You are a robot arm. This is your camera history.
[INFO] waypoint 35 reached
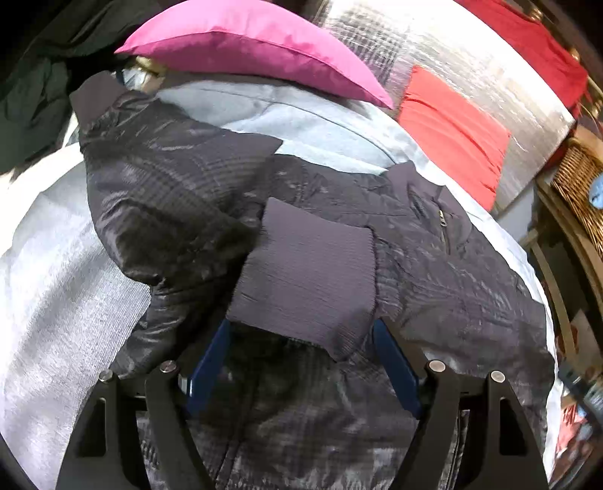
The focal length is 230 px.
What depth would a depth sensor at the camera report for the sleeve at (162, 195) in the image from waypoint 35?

~104 mm

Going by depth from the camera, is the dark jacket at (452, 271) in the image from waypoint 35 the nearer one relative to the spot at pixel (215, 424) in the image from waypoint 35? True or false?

false

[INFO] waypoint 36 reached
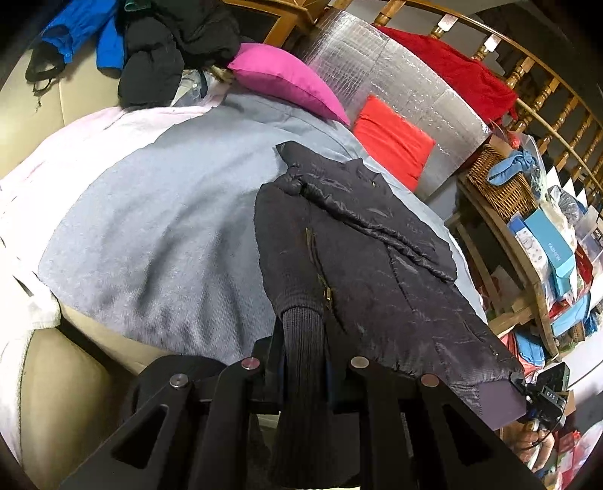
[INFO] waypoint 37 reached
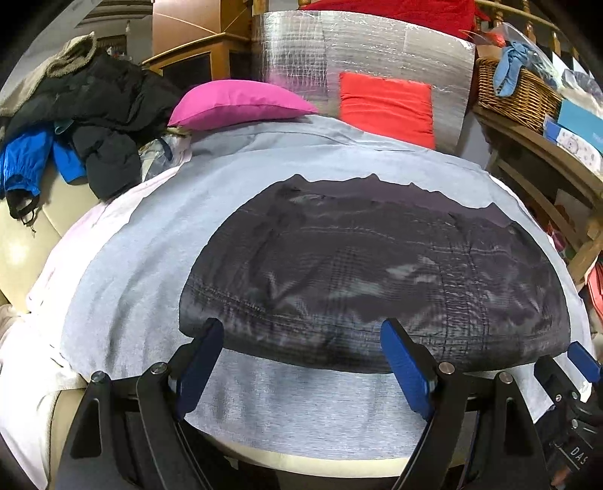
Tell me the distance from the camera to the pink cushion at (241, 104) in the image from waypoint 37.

~480 mm

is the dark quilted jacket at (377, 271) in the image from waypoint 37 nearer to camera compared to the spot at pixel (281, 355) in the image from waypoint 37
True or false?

false

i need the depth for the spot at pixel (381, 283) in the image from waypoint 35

~167 mm

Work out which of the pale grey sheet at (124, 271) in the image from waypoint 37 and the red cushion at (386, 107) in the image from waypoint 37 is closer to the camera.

the pale grey sheet

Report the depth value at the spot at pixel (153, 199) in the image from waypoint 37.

~422 mm

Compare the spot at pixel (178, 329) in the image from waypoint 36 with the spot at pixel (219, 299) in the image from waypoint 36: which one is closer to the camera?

the spot at pixel (178, 329) in the image from waypoint 36

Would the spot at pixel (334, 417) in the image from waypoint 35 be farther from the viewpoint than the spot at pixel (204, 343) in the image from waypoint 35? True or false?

true

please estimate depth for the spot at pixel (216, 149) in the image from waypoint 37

~571 mm

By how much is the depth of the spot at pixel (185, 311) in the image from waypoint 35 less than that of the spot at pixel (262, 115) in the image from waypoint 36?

451 mm

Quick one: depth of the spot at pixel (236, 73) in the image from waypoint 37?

~736 mm

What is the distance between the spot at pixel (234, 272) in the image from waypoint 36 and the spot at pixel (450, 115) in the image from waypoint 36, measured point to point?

~1186 mm

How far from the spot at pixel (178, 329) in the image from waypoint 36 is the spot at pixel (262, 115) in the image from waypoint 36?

~583 mm

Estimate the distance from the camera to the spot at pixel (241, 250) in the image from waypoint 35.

~129 mm

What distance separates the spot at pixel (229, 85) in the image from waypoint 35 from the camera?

~269 mm

